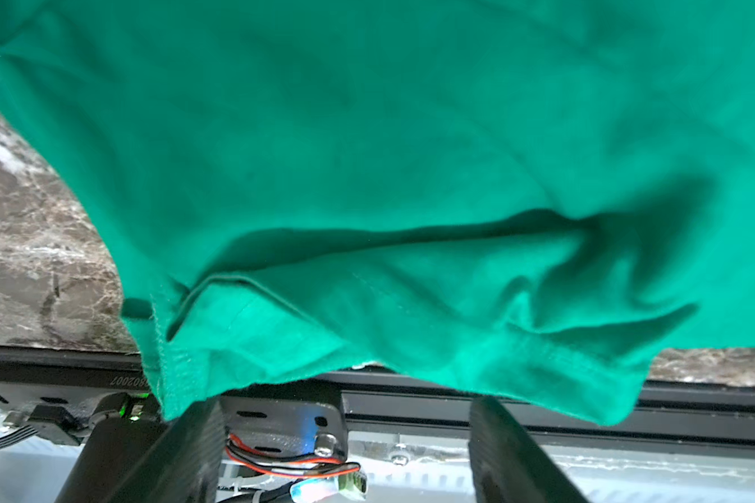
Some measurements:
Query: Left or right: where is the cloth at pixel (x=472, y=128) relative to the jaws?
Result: right
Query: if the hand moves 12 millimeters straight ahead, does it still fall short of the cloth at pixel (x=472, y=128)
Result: yes
